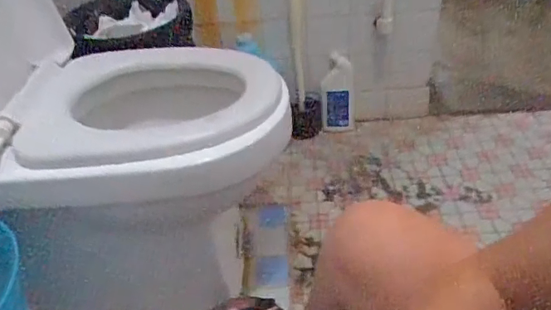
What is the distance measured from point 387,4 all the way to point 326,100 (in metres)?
0.305

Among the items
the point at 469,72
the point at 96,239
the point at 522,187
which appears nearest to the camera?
the point at 96,239

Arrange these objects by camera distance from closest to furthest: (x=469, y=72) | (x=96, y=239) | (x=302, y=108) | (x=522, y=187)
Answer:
(x=96, y=239), (x=522, y=187), (x=302, y=108), (x=469, y=72)

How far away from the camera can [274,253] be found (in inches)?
39.90

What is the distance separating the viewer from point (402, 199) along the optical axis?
3.789 feet

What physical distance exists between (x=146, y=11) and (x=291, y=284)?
2.326ft

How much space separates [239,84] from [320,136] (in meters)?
0.527

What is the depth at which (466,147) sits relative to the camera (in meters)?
1.284

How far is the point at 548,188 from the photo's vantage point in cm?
115.9

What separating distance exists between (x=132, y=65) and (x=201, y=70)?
130mm

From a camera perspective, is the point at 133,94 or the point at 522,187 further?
the point at 522,187

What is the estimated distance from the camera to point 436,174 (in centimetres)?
120.5

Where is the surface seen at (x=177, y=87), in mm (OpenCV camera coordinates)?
(-193, -134, 938)

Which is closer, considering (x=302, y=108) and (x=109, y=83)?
(x=109, y=83)

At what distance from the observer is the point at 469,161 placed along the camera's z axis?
4.061ft

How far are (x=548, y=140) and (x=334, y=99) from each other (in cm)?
59.0

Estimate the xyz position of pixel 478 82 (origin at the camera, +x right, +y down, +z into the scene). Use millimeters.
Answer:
(666, -239, 1533)

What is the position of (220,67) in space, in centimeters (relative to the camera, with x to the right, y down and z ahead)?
(-10.0, -16.0, 86.2)

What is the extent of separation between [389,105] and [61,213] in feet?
3.039

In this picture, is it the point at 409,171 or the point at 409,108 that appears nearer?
the point at 409,171

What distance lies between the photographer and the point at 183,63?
87.6 cm

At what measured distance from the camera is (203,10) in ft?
4.297

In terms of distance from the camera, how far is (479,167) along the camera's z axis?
122.0cm
